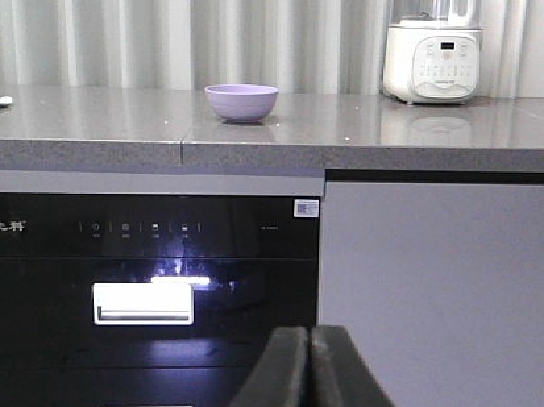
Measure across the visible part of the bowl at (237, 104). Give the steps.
Physical span ≈ 11.8 cm
Edge pixels: (210, 104), (274, 104)
Apparent span = 274 - 210 = 64 px
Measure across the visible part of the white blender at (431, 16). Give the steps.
Physical span ≈ 20.7 cm
Edge pixels: (390, 14), (478, 19)
Apparent span = √((478 - 390)² + (19 - 14)²) = 88 px
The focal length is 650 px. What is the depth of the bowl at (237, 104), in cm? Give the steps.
Distance from the camera = focal length · physical span / apparent span = 650 · 11.8 / 64 = 119.8 cm
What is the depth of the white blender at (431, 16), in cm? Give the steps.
Distance from the camera = focal length · physical span / apparent span = 650 · 20.7 / 88 = 152.9 cm
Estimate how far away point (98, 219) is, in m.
1.056
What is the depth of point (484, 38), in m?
1.553
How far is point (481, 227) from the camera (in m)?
1.093
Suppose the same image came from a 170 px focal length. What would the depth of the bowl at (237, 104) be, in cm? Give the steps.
Distance from the camera = focal length · physical span / apparent span = 170 · 11.8 / 64 = 31.3 cm
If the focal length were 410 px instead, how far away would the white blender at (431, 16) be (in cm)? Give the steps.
Distance from the camera = focal length · physical span / apparent span = 410 · 20.7 / 88 = 96.4 cm
